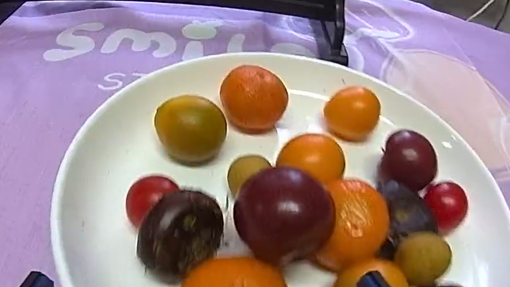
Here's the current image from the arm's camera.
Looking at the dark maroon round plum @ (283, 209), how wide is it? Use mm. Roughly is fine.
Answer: 38
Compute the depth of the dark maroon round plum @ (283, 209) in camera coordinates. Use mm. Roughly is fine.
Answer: 148
